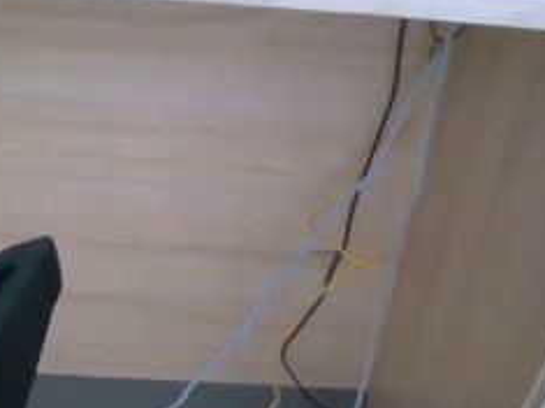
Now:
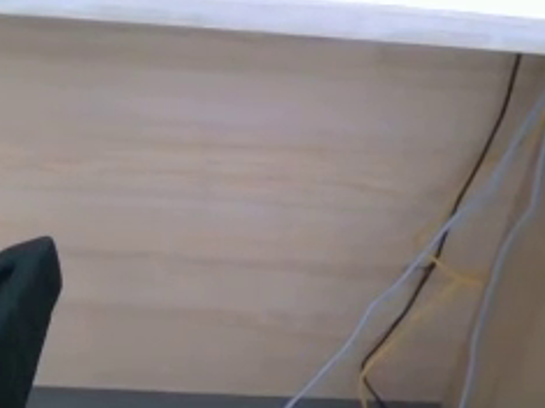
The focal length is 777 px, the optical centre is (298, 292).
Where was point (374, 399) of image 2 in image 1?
[295, 386]
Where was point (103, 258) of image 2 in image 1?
[15, 239]
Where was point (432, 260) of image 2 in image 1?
[341, 245]
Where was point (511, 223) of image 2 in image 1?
[412, 207]
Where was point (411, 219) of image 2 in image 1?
[315, 202]
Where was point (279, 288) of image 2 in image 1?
[192, 271]
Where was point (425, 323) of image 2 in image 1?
[341, 308]
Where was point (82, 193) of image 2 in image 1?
out of view
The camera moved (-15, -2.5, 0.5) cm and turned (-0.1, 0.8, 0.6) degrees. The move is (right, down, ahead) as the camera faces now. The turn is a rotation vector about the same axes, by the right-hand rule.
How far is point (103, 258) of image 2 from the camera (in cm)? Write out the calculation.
In image 1: (15, 239)
Lens distortion: small
Without the rotation = (15, 239) rotated by (0.1, -0.8, -0.6) degrees = (2, 240)
Shift in x = 2 − 103 = -101 px
Pixels from centre = 2 − 298 = -296 px
Depth = (focal length × move right − pixels from centre × move ahead) ÷ shift = (777 × (-15) − (-296) × 0.5) ÷ (-101) = (-11655 − (-148)) ÷ (-101) = -11507 ÷ (-101) = 113.9 cm
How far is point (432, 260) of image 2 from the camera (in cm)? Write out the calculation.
In image 1: (341, 245)
Lens distortion: small
Without the rotation = (341, 245) rotated by (0.1, -0.8, -0.6) degrees = (330, 243)
Shift in x = 330 − 432 = -102 px
Pixels from centre = 330 − 298 = 32 px
Depth = (focal length × move right − pixels from centre × move ahead) ÷ shift = (777 × (-15) − 32 × 0.5) ÷ (-102) = (-11655 − 16) ÷ (-102) = -11671 ÷ (-102) = 114.4 cm
